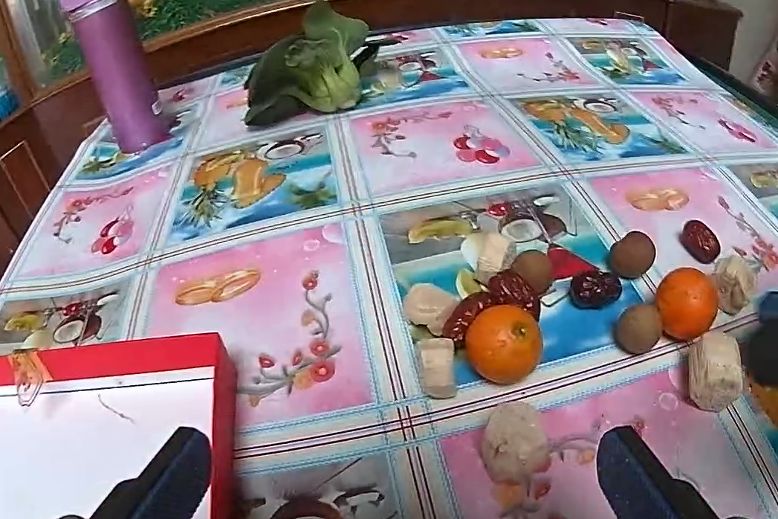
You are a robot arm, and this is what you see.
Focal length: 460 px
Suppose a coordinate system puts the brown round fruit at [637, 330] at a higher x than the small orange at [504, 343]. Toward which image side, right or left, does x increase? Right.
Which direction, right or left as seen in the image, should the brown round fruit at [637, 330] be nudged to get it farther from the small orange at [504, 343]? Right.
